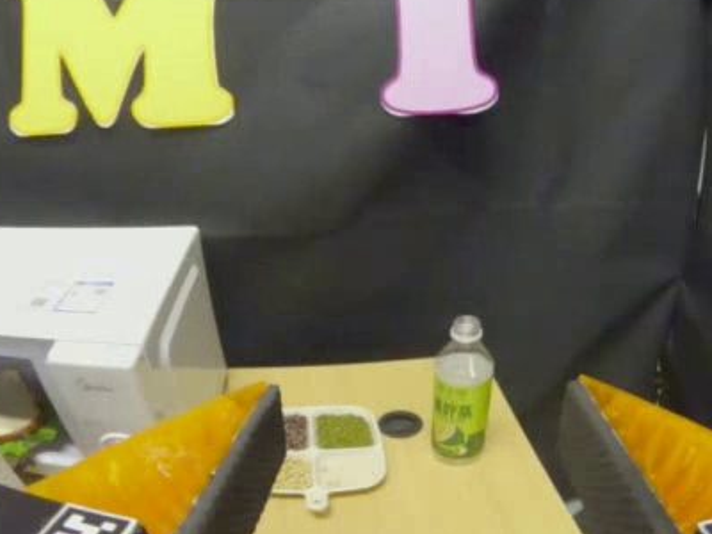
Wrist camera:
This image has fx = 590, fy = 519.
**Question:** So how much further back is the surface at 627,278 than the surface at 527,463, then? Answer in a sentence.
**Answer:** The depth gap between the surface at 527,463 and the farther surface at 627,278 is 0.308m.

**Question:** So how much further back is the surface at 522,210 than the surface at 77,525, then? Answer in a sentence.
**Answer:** The depth gap between the surface at 77,525 and the farther surface at 522,210 is 0.799m.

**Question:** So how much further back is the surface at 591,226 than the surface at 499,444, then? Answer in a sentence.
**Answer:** The depth gap between the surface at 499,444 and the farther surface at 591,226 is 0.227m.

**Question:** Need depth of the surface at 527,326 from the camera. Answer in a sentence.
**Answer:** The depth of the surface at 527,326 is 0.966m.

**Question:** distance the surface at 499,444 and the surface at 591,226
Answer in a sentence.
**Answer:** The Euclidean distance from the surface at 499,444 to the surface at 591,226 measures 0.448m.

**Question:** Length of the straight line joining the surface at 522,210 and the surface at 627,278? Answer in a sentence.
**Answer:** The distance separating the surface at 522,210 and the surface at 627,278 is roughly 0.251m.

